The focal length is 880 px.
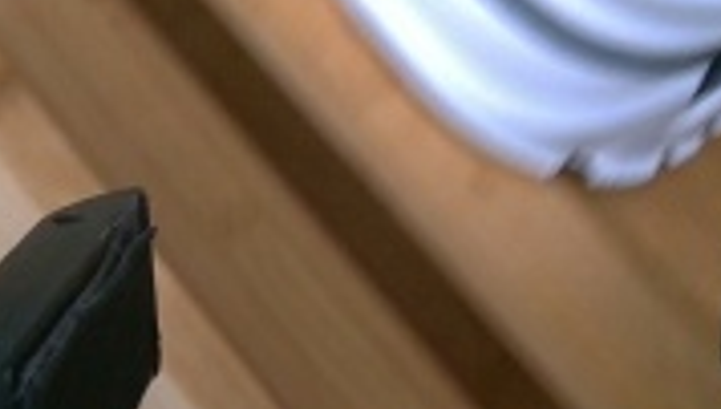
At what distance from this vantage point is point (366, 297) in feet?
1.07

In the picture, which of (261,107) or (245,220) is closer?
(245,220)

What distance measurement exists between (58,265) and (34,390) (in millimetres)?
16

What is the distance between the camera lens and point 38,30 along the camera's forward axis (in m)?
0.33

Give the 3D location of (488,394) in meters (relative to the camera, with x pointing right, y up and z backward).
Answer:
(0.047, -0.069, -0.323)

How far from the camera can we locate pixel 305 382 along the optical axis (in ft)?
1.01

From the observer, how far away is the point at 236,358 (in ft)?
1.00

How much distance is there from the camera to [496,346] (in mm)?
332

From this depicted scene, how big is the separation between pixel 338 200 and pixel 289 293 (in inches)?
1.69

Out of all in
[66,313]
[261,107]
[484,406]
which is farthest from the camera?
[261,107]

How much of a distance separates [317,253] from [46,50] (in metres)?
0.13

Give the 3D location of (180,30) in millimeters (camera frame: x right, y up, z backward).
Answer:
(-72, 70, -350)

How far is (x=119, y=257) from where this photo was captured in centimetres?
8.7

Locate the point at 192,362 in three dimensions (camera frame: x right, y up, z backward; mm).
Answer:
(-57, -53, -299)

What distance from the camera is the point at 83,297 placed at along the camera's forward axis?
0.256ft

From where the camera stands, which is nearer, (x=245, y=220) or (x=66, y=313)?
(x=66, y=313)

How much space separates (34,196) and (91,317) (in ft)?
0.81

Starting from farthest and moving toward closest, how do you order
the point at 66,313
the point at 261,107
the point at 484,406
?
the point at 261,107
the point at 484,406
the point at 66,313

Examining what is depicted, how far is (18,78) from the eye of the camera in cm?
32.3

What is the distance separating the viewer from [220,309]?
0.31 meters

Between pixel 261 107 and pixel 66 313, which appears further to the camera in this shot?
pixel 261 107

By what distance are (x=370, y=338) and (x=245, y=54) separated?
0.408ft
